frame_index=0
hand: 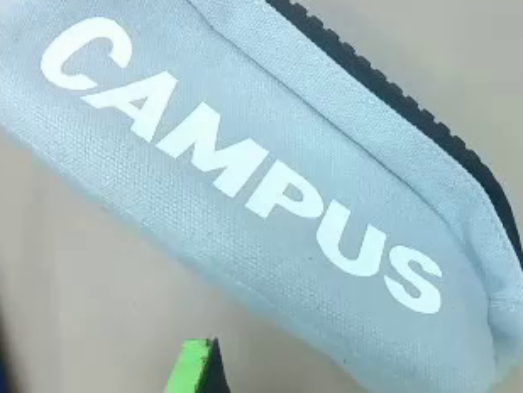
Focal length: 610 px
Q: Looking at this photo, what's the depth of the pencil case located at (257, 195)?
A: 184 mm.
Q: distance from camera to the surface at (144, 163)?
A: 174 mm.
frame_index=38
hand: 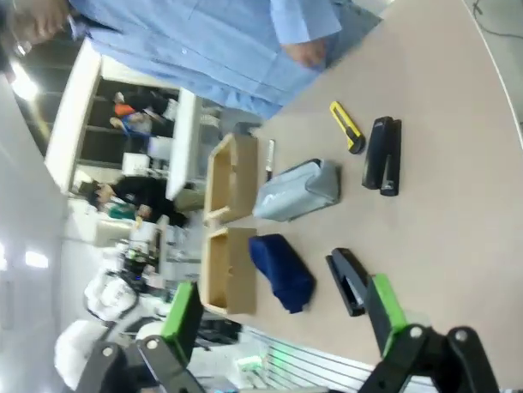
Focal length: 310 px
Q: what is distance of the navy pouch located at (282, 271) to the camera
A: 598 mm.
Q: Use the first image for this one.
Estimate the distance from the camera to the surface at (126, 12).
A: 195 mm.
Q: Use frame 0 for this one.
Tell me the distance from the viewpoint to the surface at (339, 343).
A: 173 mm.
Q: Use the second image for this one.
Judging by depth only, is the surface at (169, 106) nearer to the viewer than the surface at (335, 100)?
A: Nope.
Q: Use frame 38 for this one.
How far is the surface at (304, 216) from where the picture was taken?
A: 665 mm.
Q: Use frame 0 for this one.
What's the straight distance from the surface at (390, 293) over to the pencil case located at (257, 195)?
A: 49 mm.
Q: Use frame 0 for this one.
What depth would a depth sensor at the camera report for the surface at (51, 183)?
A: 255 mm.
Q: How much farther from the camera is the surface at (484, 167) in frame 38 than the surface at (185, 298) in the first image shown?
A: 64 mm.
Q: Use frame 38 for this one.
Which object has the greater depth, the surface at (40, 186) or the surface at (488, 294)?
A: The surface at (40, 186).
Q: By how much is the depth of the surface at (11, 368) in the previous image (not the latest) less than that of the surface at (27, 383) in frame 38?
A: 2187 mm.
